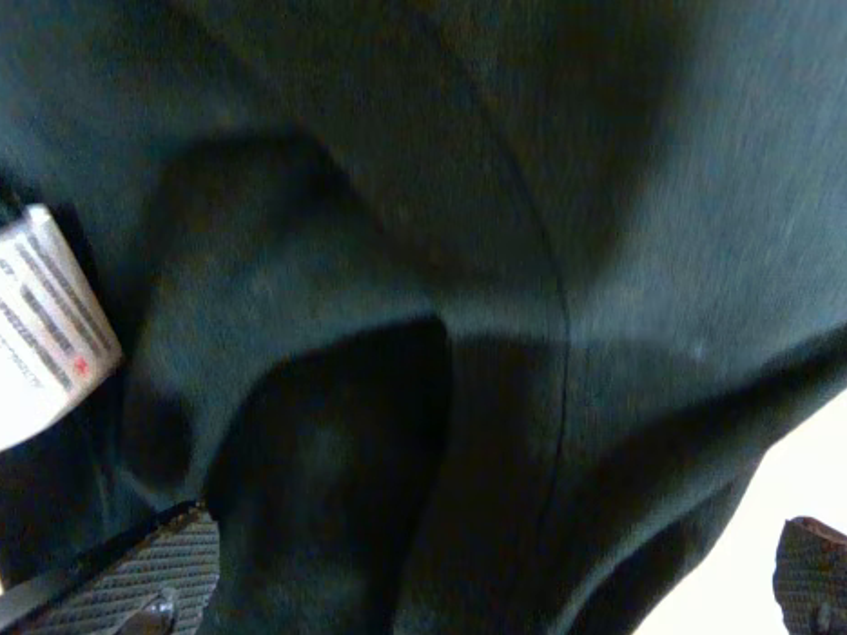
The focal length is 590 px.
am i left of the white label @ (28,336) no
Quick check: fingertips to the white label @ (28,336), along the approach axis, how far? It's 0.8 centimetres.
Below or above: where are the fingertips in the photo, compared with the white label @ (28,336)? In the photo, the fingertips are below the white label @ (28,336).
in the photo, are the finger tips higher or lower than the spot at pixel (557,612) The finger tips are higher in the photo.
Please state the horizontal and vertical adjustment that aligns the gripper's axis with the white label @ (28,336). It's 7.1 centimetres to the left and 3.2 centimetres up.
